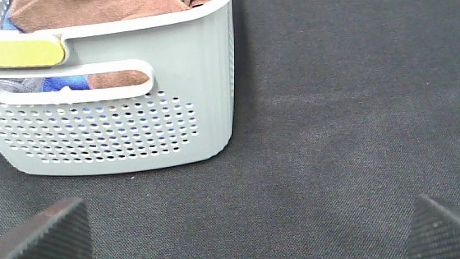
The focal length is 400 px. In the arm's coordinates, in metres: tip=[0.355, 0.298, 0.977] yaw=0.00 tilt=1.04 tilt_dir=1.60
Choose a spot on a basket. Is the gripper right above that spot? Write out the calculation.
Basket: pixel (154, 116)
Spot straight below the gripper: below the image
Error right in the image ~ -0.084 m
Error up in the image ~ 0.166 m
Image right, in the arm's axes = (cos(yaw), sin(yaw)) = (cos(0.00), sin(0.00)) = (1.000, 0.000)
Image up, in the arm's axes = (-sin(yaw), cos(yaw)) = (0.000, 1.000)
Move = error right * image right + error up * image up = -0.084 * (1.000, 0.000) + 0.166 * (0.000, 1.000) = (-0.084, 0.166) m
Target = tip + move = (0.355, 0.298) + (-0.084, 0.166) = (0.271, 0.464) m
Distance to move = sqrt((-0.084)**2 + 0.166**2) = 0.186 m
Lined up (within 0.02 m)? 0.186 >= 0.02, so no
